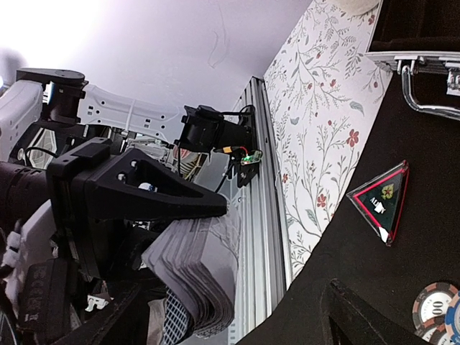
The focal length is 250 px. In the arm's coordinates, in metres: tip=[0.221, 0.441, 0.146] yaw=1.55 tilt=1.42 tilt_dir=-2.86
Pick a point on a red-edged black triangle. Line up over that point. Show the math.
Red-edged black triangle: pixel (381, 202)
Going straight down, the gripper lands at: (234, 296)
Offset right in the image ≈ 0.017 m
Offset up in the image ≈ 0.077 m
Image right, in the arm's axes = (cos(yaw), sin(yaw)) = (cos(1.55), sin(1.55)) = (0.021, 1.000)
Image up, in the arm's axes = (-sin(yaw), cos(yaw)) = (-1.000, 0.021)
Move = offset right × image right + offset up × image up = 0.017 × (0.021, 1.000) + 0.077 × (-1.000, 0.021) = (-0.077, 0.019) m
Target = tip + move = (0.221, 0.441) + (-0.077, 0.019) = (0.144, 0.460) m
Distance to move = √((-0.077)² + 0.019²) = 0.079 m
Already lined up (within 0.02 m)? 0.079 ≥ 0.02, so no
